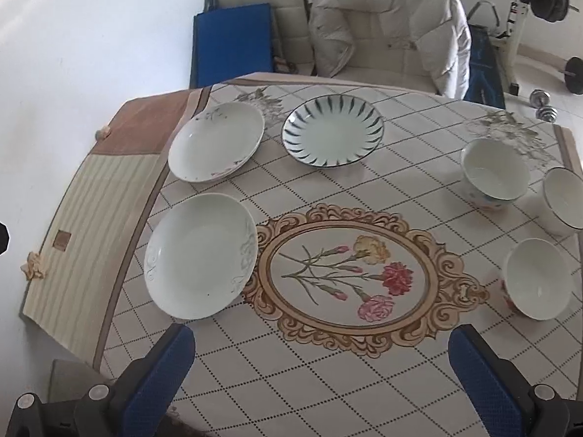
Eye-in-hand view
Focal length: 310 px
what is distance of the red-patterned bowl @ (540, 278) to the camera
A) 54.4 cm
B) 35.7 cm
B)
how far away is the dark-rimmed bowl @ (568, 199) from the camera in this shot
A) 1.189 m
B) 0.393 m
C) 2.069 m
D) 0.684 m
B)
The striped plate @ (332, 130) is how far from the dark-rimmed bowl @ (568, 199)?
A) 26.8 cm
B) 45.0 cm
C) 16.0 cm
B)
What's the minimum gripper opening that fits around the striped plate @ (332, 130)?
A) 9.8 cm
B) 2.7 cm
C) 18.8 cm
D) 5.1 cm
C)
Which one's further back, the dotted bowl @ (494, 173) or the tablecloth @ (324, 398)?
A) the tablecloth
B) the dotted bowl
B)
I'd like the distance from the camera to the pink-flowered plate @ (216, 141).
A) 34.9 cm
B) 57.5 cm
B)
